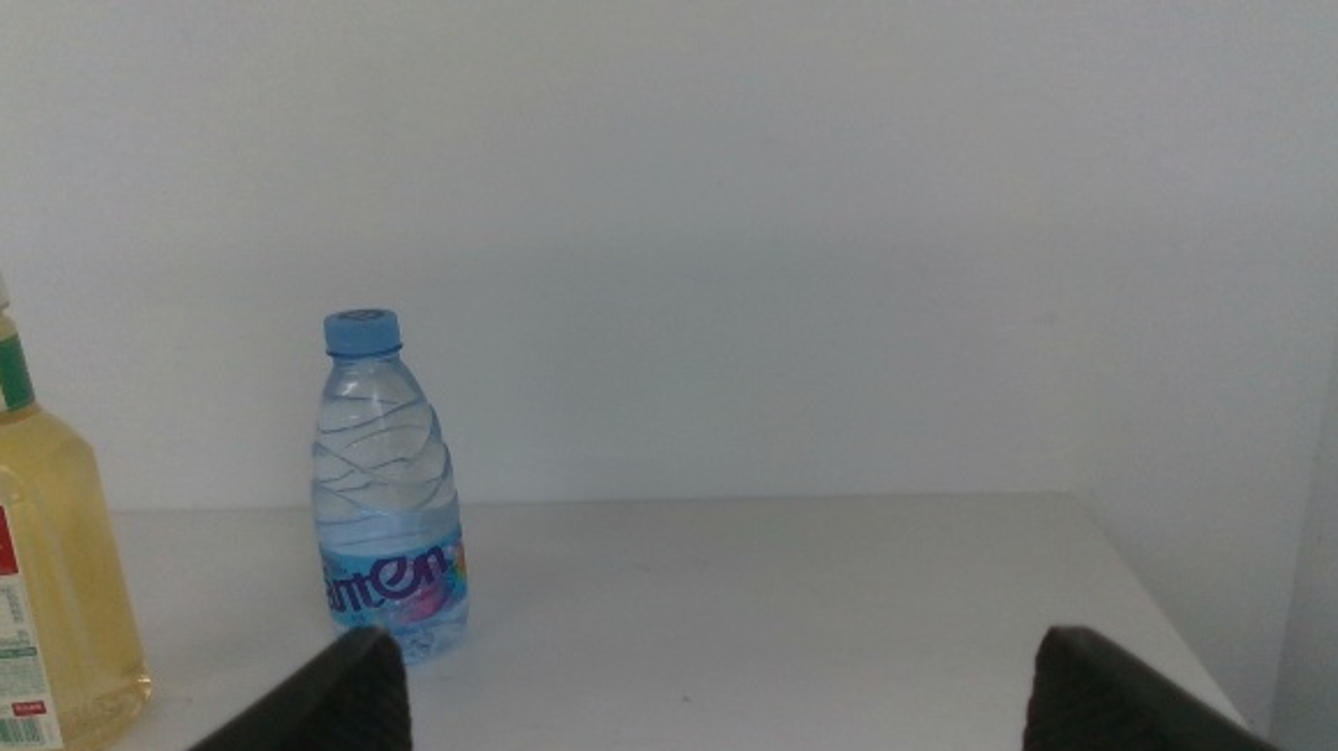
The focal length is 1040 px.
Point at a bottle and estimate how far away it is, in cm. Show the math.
Position in the image: (384, 500)
Endpoints: (353, 310), (410, 661)
Size in pixels = √((410 − 353)² + (661 − 310)²) = 356 px
Real size ≈ 16.4 cm
Depth = focal length × real size / size in pixels = 1040 × 16.4 / 356 = 47.9 cm
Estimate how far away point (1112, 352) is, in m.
0.62
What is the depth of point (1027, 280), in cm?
60.8
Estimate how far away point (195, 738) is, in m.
0.44
